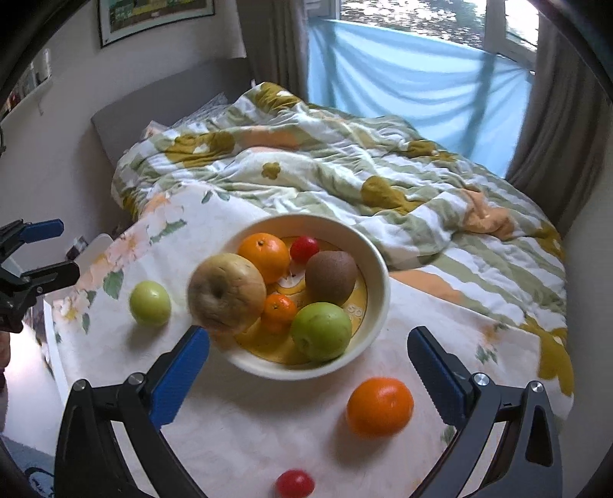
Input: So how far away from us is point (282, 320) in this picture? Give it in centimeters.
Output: Roughly 21.1 centimeters from the viewpoint.
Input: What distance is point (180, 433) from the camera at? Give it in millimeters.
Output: Point (180, 433) sits about 164 millimeters away.
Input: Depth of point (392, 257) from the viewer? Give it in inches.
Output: I'd estimate 18.6 inches.
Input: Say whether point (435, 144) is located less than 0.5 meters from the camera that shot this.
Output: No.
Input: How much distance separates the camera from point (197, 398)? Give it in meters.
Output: About 0.191 meters from the camera.
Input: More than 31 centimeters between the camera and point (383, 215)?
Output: Yes.
